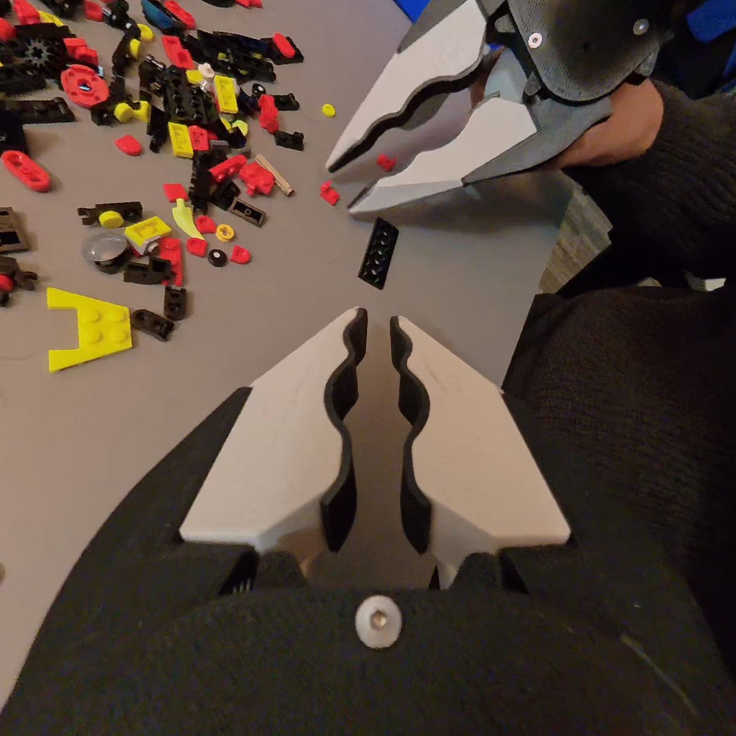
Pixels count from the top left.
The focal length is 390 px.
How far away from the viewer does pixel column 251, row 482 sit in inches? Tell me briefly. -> Pixel column 251, row 482 is at a depth of 2.9 inches.
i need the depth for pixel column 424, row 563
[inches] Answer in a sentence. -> The distance between the lens and pixel column 424, row 563 is 7.5 inches.
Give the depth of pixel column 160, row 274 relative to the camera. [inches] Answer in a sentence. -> From the lens, pixel column 160, row 274 is about 6.3 inches away.
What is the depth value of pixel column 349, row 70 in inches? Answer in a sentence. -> The distance from the camera to pixel column 349, row 70 comes out to 10.8 inches.
